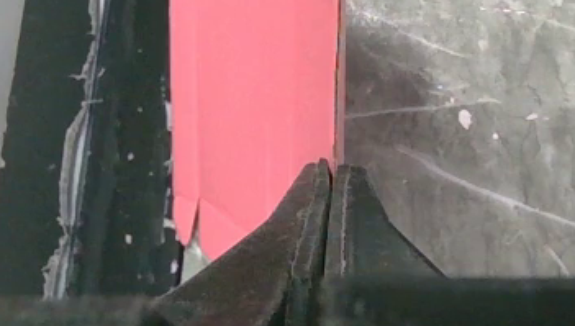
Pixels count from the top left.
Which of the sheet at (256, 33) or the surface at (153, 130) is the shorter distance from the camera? In the comparison between the sheet at (256, 33) and the surface at (153, 130), the closer to the camera is the sheet at (256, 33).
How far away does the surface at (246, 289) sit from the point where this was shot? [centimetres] The distance from the camera to the surface at (246, 289) comes out to 9 cm.
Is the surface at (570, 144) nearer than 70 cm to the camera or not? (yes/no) yes
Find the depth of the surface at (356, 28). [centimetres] Seen from the camera, the surface at (356, 28) lies at a depth of 33 cm.
